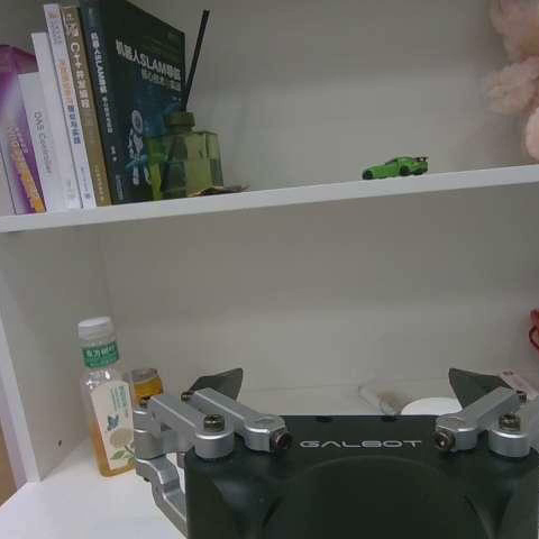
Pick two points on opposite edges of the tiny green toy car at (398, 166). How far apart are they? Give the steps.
Real size ≈ 7.6 cm
Opposite edges: (364, 170), (427, 164)
Size in pixels = √((427 - 364)² + (170 - 164)²) = 63 px
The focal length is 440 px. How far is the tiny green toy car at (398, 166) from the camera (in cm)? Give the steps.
Distance from the camera = focal length × real size / size in pixels = 440 × 7.6 / 63 = 53.1 cm
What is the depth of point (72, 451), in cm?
64.2
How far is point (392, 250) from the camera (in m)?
0.737
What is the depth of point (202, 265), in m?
0.759
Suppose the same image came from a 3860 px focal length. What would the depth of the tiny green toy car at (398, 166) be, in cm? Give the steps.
Distance from the camera = focal length × real size / size in pixels = 3860 × 7.6 / 63 = 465.7 cm
